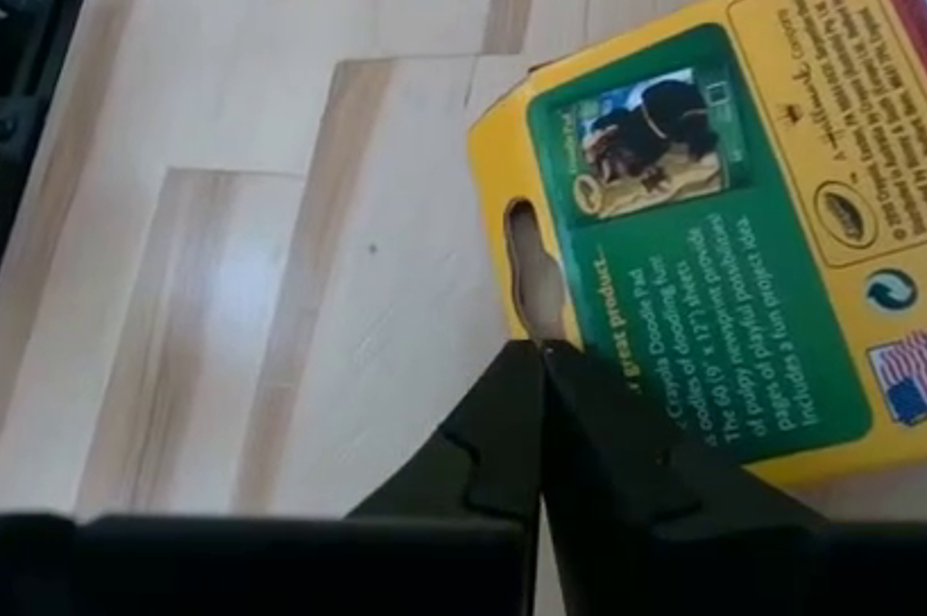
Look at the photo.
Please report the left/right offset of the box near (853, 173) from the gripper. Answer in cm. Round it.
Something like 4 centimeters to the right.
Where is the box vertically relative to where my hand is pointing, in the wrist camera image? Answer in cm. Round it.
Around 3 centimeters up, I think.
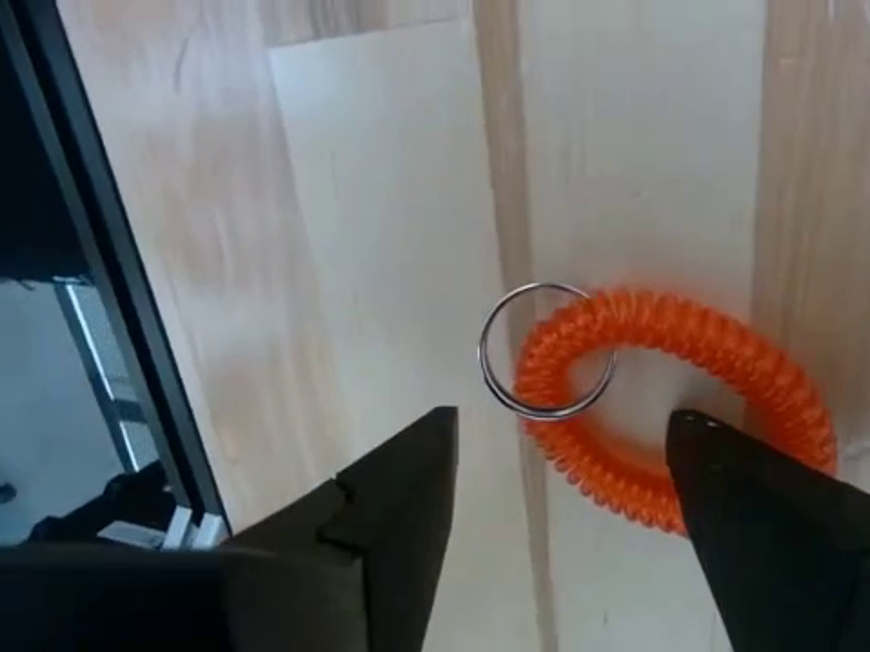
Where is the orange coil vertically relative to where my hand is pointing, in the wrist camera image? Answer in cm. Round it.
Around 3 centimeters up, I think.
